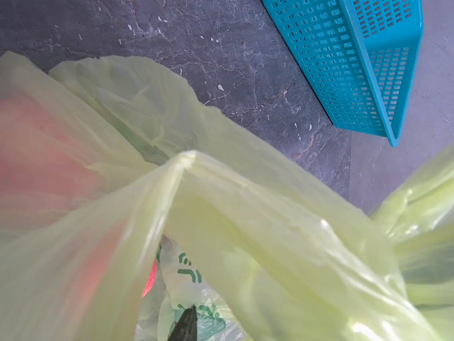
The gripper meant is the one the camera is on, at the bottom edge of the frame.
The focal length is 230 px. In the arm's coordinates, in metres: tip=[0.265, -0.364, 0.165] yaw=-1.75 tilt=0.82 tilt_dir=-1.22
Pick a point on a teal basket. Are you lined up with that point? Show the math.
Teal basket: pixel (354, 41)
Going straight down, the gripper lands at: (115, 244)
Offset right in the picture: about 0.244 m
Offset up in the picture: about 0.203 m
Picture right, in the arm's axes = (cos(yaw), sin(yaw)) = (cos(-1.75), sin(-1.75)) = (-0.178, -0.984)
Picture up, in the arm's axes = (-sin(yaw), cos(yaw)) = (0.984, -0.178)
Move = offset right * picture right + offset up * picture up = 0.244 * (-0.178, -0.984) + 0.203 * (0.984, -0.178) = (0.156, -0.276) m
New position = tip + move = (0.265, -0.364) + (0.156, -0.276) = (0.421, -0.640) m
Length of the move = sqrt(0.156^2 + (-0.276)^2) = 0.317 m
Lined up (within 0.02 m)? 0.317 >= 0.02, so no
